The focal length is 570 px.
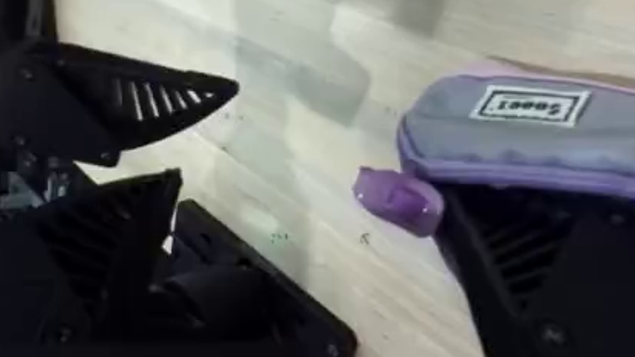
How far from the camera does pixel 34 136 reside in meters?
0.234

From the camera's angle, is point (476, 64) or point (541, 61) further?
point (476, 64)

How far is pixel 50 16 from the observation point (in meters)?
0.617

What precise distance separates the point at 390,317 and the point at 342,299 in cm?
3.9

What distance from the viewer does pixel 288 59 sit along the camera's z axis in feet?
1.236

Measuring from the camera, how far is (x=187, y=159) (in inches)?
19.03

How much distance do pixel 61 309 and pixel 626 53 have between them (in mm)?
233

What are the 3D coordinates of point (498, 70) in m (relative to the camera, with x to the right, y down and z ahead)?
(0.089, -0.053, 0.277)

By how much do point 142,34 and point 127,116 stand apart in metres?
0.279

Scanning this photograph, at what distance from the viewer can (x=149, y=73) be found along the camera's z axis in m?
0.248

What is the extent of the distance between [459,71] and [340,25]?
86mm

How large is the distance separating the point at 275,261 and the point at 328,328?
6.7cm

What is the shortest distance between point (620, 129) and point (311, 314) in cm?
25.4

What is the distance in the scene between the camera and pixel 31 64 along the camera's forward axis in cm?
22.4

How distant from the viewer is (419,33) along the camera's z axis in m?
0.303

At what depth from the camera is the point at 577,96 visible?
0.215 metres

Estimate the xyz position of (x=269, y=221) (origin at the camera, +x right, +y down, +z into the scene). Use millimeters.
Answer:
(-36, 32, 422)

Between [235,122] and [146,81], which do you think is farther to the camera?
[235,122]

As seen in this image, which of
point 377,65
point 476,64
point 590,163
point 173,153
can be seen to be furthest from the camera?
point 173,153

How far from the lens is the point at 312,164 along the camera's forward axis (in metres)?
0.379

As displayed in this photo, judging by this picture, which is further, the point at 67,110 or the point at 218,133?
the point at 218,133

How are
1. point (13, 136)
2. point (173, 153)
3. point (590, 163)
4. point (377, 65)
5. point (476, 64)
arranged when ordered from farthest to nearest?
point (173, 153) > point (377, 65) > point (476, 64) > point (13, 136) > point (590, 163)

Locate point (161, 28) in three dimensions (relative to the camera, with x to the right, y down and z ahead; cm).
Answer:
(-13.5, -13.0, 47.7)
